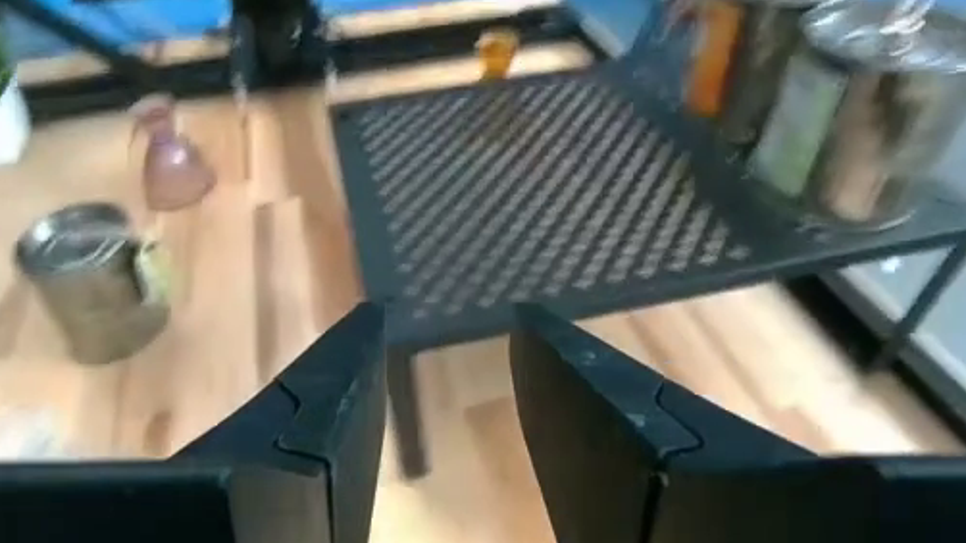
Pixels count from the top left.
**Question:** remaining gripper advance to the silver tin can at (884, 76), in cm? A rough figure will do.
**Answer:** 17 centimetres.

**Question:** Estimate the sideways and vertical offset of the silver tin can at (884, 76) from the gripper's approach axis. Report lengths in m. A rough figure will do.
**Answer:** 0.20 metres to the right, 0.02 metres up.

